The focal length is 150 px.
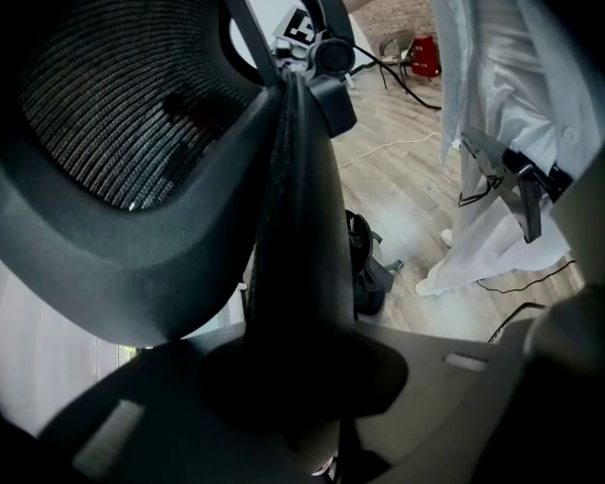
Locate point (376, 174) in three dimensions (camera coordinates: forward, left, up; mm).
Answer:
(1160, -633, 570)

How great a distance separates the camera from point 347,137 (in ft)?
4.92

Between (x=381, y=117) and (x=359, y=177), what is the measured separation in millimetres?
953

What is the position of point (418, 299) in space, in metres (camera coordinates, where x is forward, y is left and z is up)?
(0.734, -0.679, -0.340)

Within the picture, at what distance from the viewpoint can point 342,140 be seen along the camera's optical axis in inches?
60.04

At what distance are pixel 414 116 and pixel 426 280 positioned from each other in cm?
165.1

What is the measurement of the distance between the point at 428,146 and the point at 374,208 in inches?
30.59

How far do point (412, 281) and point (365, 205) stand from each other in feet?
2.15

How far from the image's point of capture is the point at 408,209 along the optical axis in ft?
3.06

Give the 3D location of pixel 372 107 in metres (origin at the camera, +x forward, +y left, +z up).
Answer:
(1.467, -0.910, 1.731)

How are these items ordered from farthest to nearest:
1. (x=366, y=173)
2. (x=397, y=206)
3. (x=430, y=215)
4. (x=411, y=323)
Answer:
(x=366, y=173) > (x=397, y=206) > (x=430, y=215) > (x=411, y=323)

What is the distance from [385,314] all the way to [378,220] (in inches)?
25.19

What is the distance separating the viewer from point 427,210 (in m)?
0.86

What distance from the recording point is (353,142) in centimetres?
142.7

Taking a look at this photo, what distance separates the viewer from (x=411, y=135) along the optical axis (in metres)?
1.07

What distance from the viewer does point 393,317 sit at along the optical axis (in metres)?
0.78

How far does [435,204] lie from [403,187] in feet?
0.87

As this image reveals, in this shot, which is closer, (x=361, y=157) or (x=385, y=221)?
(x=385, y=221)

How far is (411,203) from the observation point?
93.1 cm

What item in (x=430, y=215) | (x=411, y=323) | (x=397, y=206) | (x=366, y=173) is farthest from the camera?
(x=366, y=173)

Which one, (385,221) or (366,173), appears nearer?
(385,221)

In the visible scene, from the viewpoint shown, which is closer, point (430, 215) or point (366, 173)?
point (430, 215)

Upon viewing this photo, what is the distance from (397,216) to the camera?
966 millimetres
